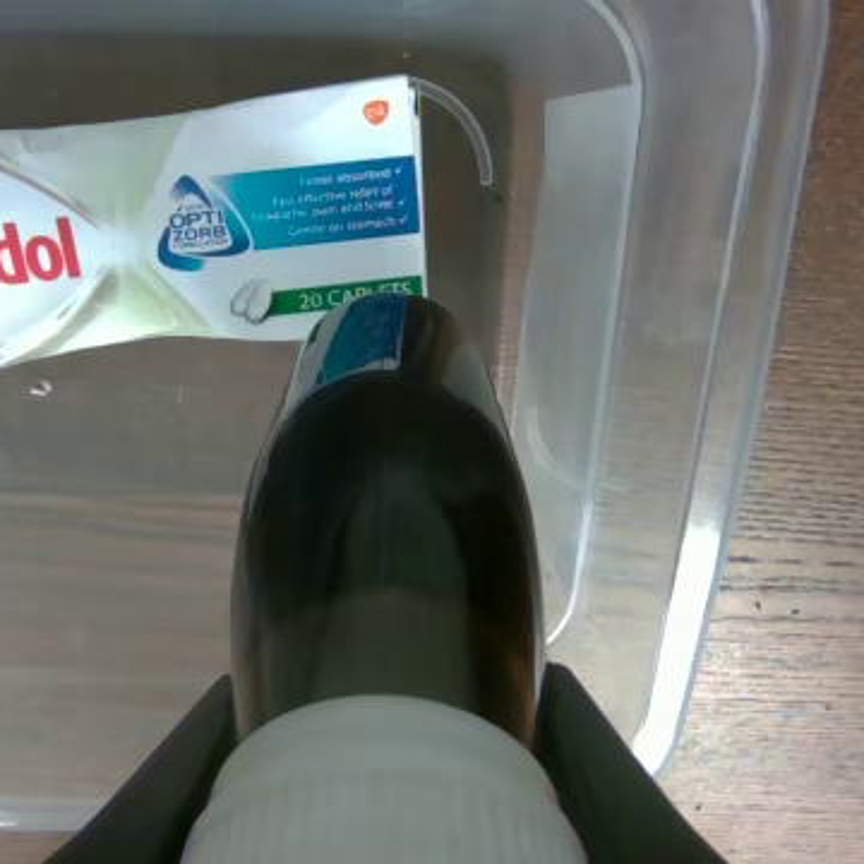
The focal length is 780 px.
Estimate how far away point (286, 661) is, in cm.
7.2
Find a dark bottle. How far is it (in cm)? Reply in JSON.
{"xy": [390, 577], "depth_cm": 7.6}
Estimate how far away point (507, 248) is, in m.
0.192
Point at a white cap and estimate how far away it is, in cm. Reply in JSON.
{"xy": [378, 778], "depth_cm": 5.8}
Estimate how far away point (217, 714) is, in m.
0.079
